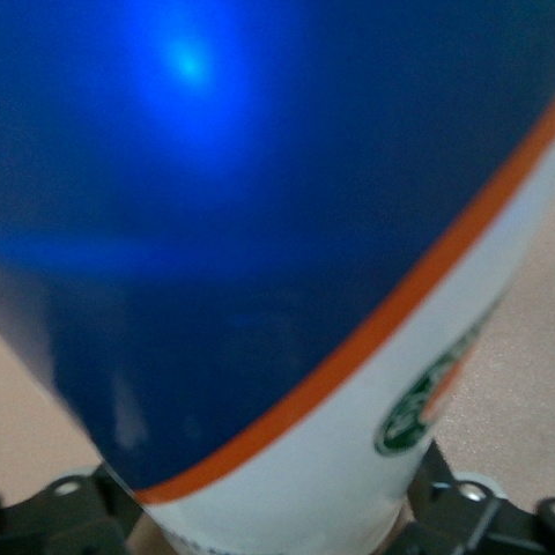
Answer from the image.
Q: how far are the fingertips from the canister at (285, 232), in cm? Roughly 10.9 cm.
